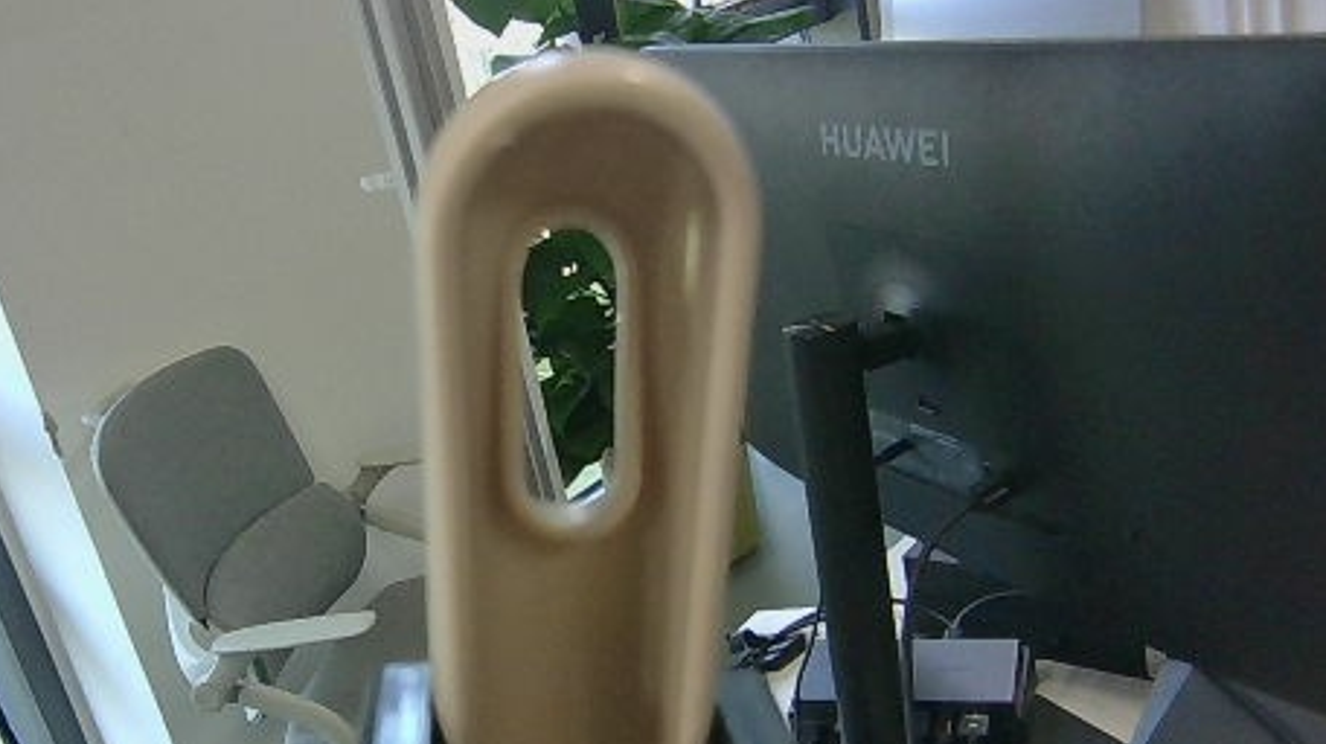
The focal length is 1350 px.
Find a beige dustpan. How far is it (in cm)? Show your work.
Position in the image: (574, 614)
Edges: (431, 594), (719, 594)
Apparent span = 719 − 431 = 288 px
Real span ≈ 3.0 cm
Distance = focal length × real span / apparent span = 1350 × 3.0 / 288 = 14.1 cm
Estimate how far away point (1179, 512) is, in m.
0.668
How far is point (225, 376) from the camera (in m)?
1.868
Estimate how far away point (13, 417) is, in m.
1.778
